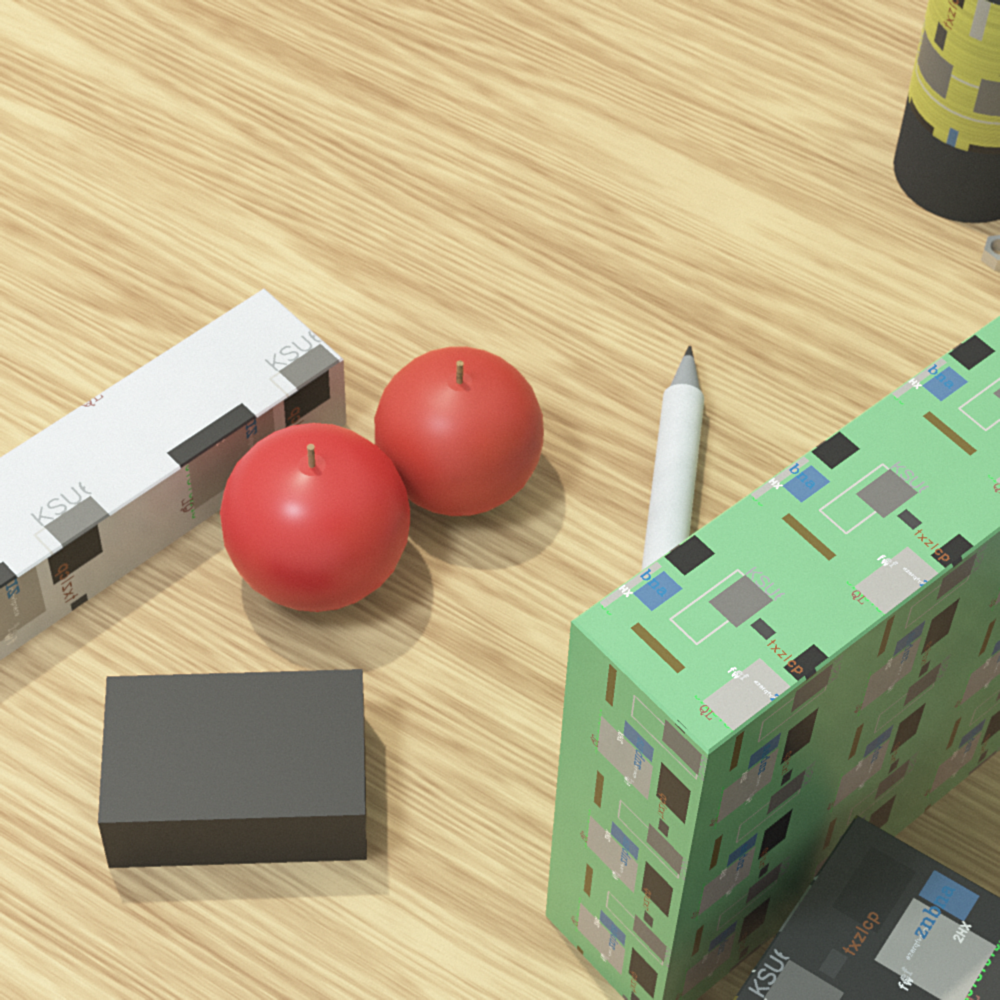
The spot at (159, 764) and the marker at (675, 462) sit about twenty-three centimetres from each other.
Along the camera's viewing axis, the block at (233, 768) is seventy-seven centimetres out.
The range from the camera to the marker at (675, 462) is eighty-seven centimetres.
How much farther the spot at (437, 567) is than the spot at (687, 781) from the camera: twenty-three centimetres.
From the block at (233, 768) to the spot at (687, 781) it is twenty centimetres.
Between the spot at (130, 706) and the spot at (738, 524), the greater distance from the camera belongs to the spot at (130, 706).
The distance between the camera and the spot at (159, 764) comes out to seventy-seven centimetres.
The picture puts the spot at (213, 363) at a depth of eighty-six centimetres.
